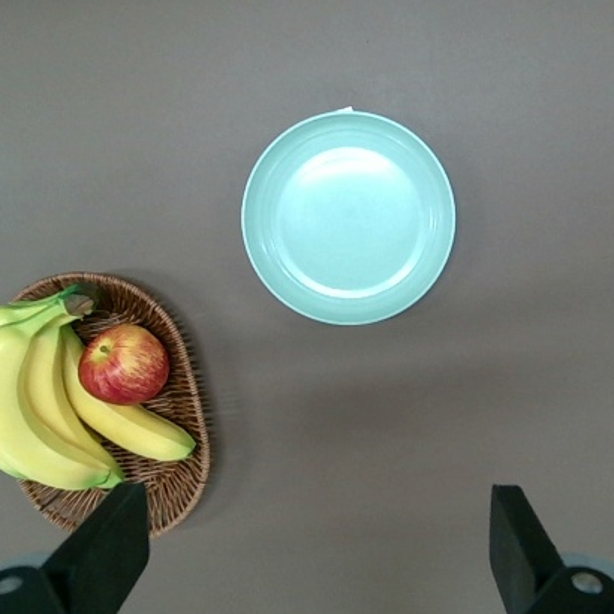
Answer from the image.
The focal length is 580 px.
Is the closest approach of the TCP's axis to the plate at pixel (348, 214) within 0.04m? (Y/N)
N

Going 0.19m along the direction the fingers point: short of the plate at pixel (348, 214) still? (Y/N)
Y

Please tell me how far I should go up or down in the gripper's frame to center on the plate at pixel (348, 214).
0.087m up.

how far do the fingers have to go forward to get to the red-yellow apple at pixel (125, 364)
About 0.354m.

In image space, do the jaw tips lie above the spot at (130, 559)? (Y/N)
Y.

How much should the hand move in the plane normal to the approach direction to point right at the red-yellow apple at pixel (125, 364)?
0.200m to the left and 0.048m down.

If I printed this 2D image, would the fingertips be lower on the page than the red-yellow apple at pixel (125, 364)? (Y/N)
Y.

